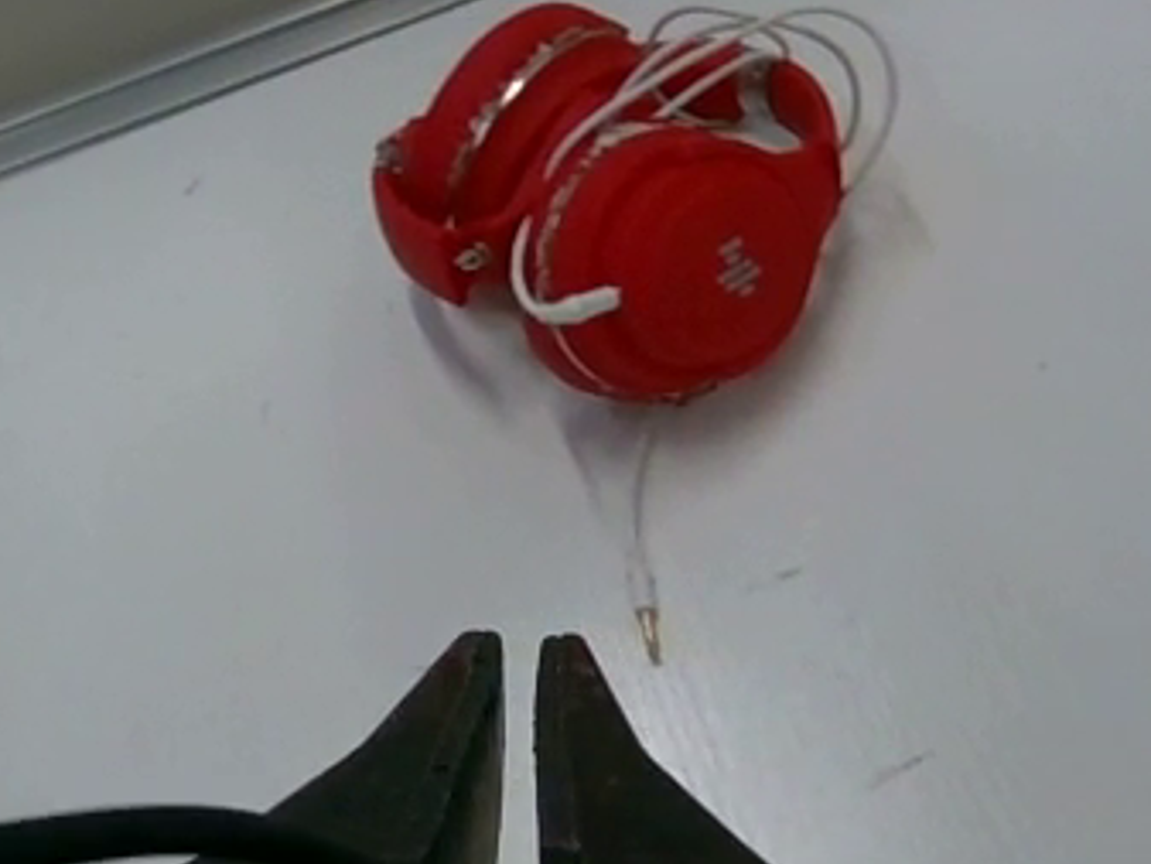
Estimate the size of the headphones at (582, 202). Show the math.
True span ≈ 14.0 cm
Edges: (376, 200), (838, 206)
Apparent span = sqrt((838 - 376)^2 + (206 - 200)^2) = 462 px
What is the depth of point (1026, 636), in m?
0.350
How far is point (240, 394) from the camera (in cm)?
45.3
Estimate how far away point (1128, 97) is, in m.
0.451
